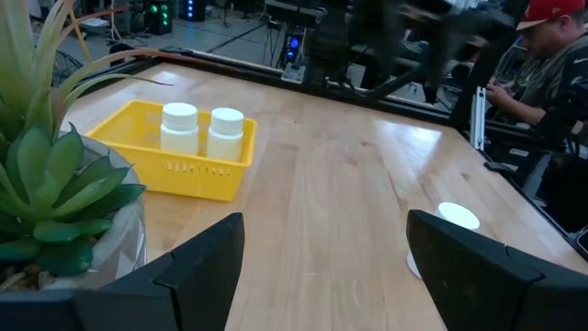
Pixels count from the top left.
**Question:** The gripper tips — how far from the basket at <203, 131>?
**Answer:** 0.281 meters.

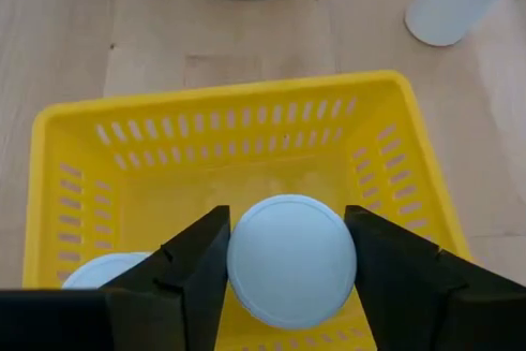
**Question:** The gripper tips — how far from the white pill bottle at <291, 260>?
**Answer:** 0.017 meters.

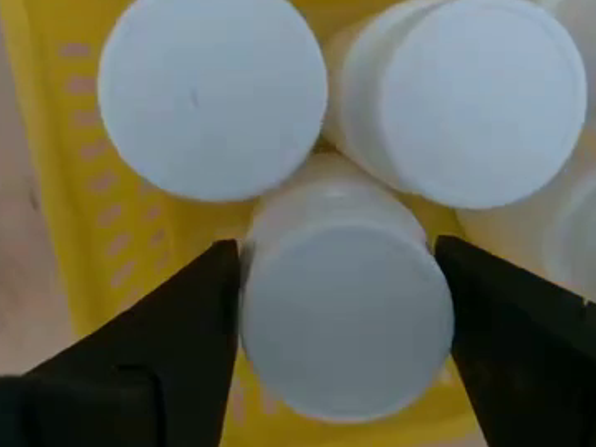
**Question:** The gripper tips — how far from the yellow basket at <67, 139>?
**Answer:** 0.058 meters.

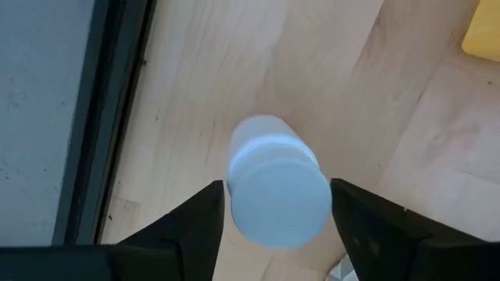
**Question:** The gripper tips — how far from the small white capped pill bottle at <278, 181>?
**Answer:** 0.027 meters.

